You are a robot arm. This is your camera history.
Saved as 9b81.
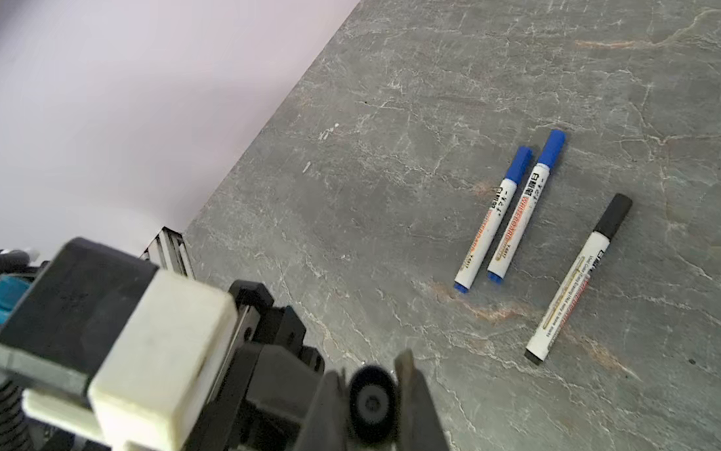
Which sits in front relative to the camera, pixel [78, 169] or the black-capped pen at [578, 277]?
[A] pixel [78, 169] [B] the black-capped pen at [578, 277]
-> B
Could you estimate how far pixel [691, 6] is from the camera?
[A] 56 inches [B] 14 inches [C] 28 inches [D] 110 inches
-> B
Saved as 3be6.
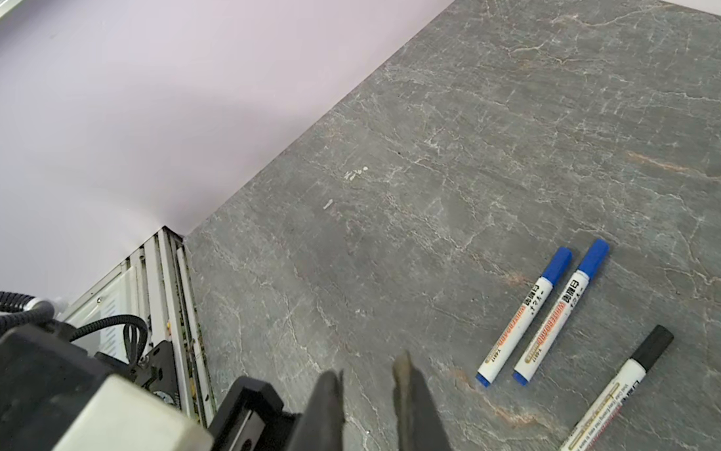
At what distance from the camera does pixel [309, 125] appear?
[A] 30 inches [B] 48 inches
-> A
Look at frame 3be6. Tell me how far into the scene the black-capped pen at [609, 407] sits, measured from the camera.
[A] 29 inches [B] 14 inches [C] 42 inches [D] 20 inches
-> B
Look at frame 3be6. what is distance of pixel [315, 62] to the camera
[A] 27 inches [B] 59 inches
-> A
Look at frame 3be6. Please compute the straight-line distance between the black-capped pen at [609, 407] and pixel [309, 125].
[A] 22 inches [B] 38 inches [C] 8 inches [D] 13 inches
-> A
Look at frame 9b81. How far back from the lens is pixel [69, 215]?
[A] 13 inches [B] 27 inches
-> B
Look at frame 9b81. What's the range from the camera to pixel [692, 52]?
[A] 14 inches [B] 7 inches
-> A
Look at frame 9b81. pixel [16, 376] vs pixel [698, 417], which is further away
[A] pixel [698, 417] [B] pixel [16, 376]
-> A
